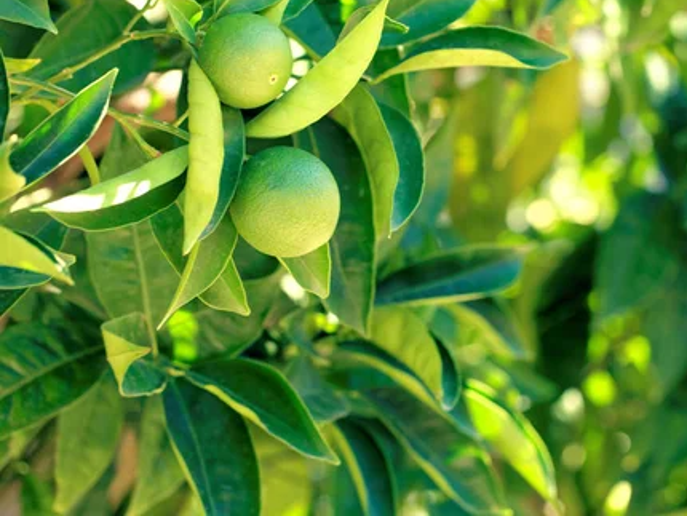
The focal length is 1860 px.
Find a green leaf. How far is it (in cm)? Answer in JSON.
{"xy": [349, 226], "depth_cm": 84.4}
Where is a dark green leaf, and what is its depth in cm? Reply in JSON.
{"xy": [476, 51], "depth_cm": 79.4}
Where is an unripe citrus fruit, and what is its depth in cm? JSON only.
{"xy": [285, 202], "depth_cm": 71.5}
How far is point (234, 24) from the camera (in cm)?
72.7
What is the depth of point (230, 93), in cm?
72.3
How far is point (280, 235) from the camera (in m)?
0.720
